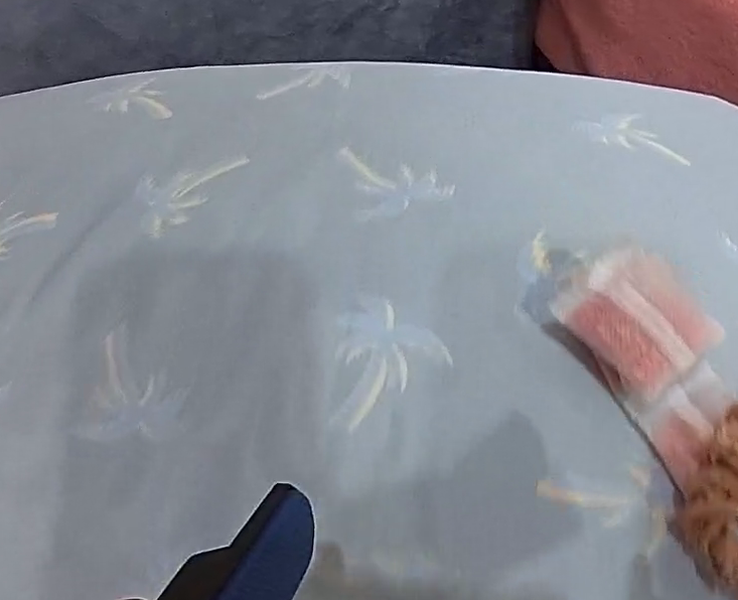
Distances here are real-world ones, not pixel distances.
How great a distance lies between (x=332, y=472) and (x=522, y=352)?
7.6cm

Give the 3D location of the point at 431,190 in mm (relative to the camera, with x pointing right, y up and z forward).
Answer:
(25, 45, 252)

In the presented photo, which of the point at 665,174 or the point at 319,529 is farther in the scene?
the point at 665,174

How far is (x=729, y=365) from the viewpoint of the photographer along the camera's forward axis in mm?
199

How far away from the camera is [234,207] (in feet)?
0.819

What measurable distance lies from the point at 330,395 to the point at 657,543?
11.5cm

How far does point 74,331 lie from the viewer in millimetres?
220

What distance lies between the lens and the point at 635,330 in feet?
0.595

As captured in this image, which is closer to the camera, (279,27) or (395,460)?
(395,460)

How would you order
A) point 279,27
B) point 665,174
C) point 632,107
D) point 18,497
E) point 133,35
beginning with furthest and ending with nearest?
point 279,27 → point 133,35 → point 632,107 → point 665,174 → point 18,497

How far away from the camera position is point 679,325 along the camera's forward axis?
0.180 metres

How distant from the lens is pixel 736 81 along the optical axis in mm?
348

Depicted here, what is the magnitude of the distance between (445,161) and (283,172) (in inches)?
2.75

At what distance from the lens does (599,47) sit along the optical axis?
0.476 metres

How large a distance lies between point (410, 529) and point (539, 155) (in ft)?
0.565

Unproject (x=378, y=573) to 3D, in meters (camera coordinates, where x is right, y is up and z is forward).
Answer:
(-0.001, -0.078, 0.167)

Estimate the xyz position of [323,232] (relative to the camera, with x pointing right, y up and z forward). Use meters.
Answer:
(-0.018, 0.026, 0.240)

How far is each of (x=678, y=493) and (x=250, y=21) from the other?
0.460 metres

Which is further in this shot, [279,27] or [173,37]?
[279,27]

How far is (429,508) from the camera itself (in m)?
0.178

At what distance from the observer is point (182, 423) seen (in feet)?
0.648

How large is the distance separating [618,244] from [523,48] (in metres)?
0.461

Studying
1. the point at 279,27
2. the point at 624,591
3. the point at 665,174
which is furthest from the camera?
the point at 279,27
